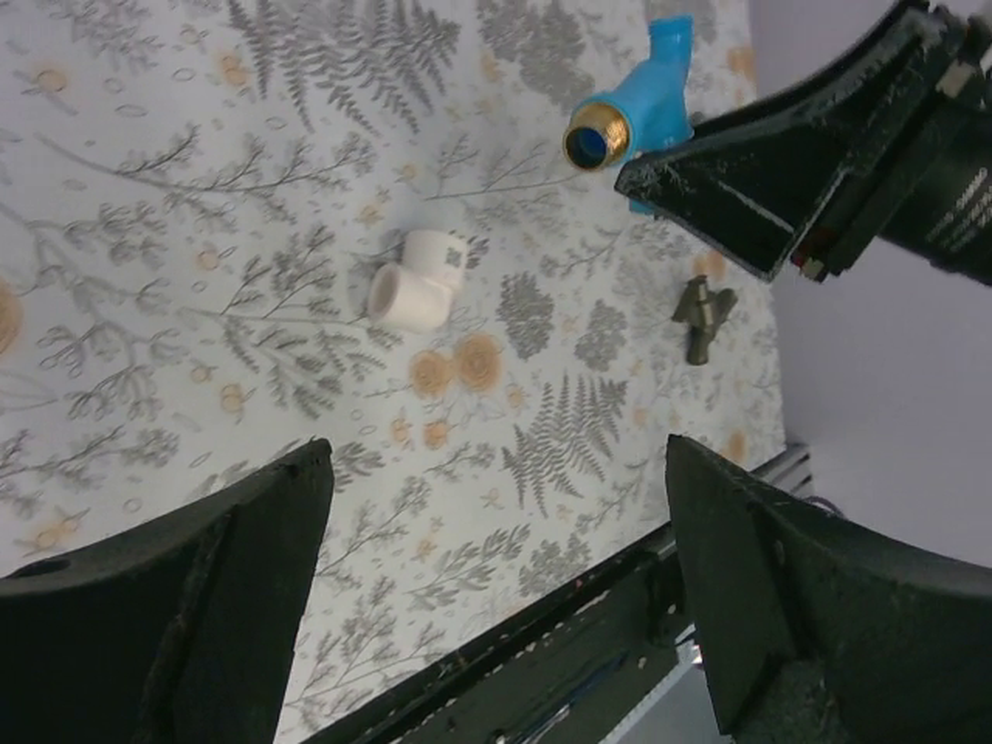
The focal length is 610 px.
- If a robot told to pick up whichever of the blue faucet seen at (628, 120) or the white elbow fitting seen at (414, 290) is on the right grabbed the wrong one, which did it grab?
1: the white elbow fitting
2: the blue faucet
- 1: the white elbow fitting
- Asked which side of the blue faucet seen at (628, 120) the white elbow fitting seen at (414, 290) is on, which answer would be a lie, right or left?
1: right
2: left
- 1: right
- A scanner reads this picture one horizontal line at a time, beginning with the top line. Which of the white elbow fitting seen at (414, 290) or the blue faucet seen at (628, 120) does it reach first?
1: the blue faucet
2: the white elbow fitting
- 1: the blue faucet
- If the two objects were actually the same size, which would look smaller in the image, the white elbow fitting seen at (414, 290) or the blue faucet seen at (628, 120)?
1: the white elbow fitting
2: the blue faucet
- 1: the white elbow fitting
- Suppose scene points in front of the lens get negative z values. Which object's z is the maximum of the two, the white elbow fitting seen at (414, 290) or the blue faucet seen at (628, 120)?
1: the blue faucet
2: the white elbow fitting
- 1: the blue faucet
